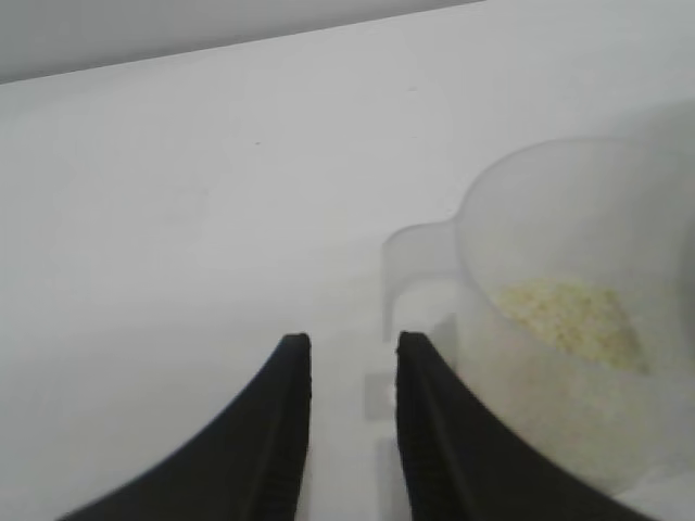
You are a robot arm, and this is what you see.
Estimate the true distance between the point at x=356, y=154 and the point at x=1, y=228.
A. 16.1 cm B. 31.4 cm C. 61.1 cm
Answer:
A.
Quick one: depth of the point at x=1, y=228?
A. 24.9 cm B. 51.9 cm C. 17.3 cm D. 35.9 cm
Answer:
A.
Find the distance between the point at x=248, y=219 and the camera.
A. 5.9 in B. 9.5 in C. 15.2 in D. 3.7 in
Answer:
B.
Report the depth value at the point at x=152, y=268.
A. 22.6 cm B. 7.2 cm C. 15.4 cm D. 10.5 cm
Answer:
A.
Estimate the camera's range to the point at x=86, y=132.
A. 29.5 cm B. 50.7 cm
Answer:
A.
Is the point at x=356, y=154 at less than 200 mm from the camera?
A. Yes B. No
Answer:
B.
